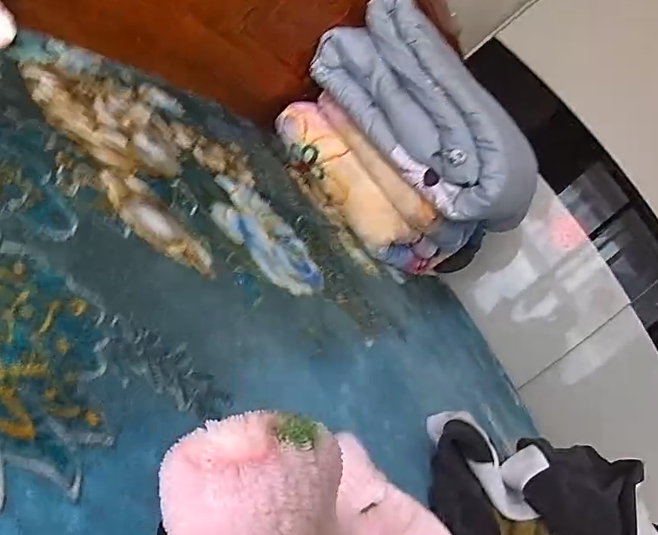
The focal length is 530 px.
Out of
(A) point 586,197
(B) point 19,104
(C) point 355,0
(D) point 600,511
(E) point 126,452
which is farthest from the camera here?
(A) point 586,197

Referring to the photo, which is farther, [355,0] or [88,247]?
[355,0]

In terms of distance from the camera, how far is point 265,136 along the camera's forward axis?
110.1cm

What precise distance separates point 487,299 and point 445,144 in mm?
1115

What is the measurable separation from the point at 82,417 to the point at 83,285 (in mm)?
100

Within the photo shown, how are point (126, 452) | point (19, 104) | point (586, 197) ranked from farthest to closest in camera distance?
point (586, 197)
point (19, 104)
point (126, 452)

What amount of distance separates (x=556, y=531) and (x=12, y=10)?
2.817 ft

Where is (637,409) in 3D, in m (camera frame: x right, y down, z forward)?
(1.227, 0.442, 1.737)

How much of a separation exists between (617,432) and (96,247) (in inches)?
79.15

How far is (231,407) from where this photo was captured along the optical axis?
0.336 metres

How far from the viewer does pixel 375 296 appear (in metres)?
0.948

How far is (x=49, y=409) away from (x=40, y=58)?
1.458 ft

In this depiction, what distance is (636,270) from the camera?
1.777 m

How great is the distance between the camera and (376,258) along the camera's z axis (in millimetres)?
1106

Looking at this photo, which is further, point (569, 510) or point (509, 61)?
point (509, 61)

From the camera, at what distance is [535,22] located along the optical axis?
191.6 cm

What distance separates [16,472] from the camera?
0.163 m

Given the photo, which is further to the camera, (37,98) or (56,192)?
(37,98)

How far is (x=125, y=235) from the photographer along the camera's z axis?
0.378 meters

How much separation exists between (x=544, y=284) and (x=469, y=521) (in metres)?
1.575

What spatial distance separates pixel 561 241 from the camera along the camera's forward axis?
6.145 feet

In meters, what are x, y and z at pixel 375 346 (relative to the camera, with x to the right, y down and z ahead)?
(0.068, 0.112, 0.751)

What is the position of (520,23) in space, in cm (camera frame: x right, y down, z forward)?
(84.3, -104.8, 193.8)
